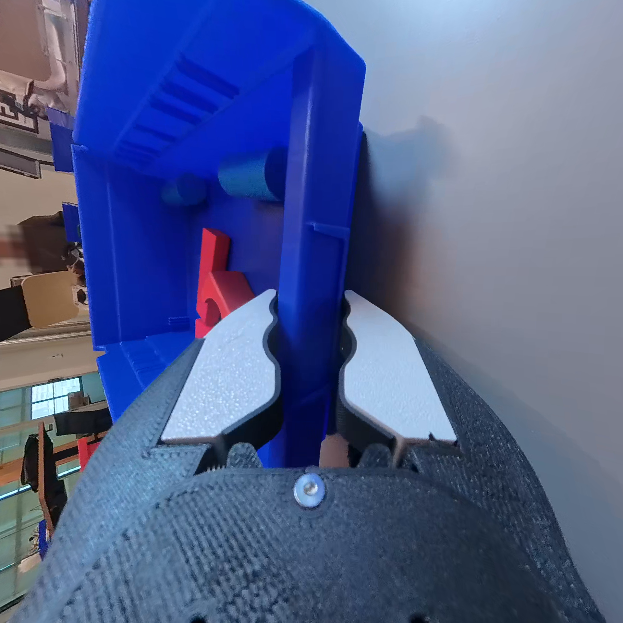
Query: Let me know how far beyond the spot at <30, 462> the spot at <68, 324> sits along the viewing direction.
Result: 6.5 ft
Query: Let me know how far beyond the red arch block seen at <222, 290> the spot at <70, 453> sits along the viewing direction.
Result: 7.2 ft
Query: Let me know how far beyond the spot at <598, 395> the spot at <66, 90> sits along the viewing direction.
Result: 3.8 ft
Query: Let me know how far beyond the spot at <237, 40> the spot at <85, 372> sits along the viewing direction.
Result: 13.3 ft
Query: How long would a straight line from the red arch block seen at <222, 290> to the spot at <85, 372> be?
Result: 17.6 ft
Query: So how far is the spot at <598, 395> from the spot at <68, 324>?
Result: 18.9 ft
Query: Not the pixel distance, the real one: how far is the spot at <70, 453> from the spot at <66, 90>?
Result: 9.3 ft
